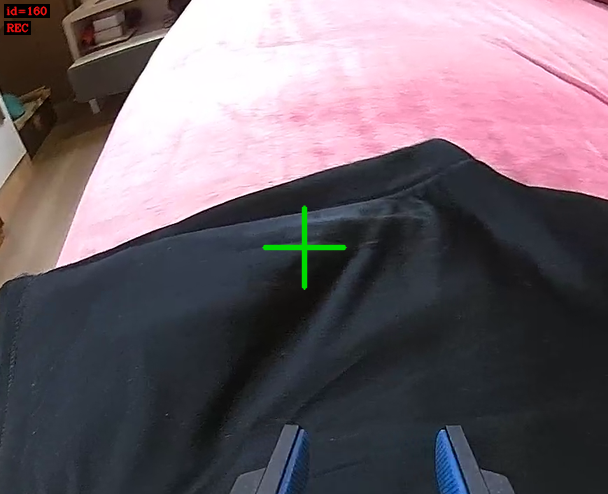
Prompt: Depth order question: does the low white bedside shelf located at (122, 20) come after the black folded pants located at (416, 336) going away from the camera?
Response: yes

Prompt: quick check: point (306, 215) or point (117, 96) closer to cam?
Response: That's point (306, 215).

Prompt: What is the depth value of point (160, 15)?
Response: About 62.6 in.

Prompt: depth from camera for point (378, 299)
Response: Looks like 8.6 in.

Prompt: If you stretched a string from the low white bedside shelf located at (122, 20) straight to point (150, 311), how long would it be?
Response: Looks like 69.0 in.

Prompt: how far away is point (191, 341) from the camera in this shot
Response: Point (191, 341) sits about 8.5 in away.

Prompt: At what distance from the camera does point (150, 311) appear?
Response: Its depth is about 9.1 in.

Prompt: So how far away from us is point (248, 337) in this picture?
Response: Close to 8.5 in.

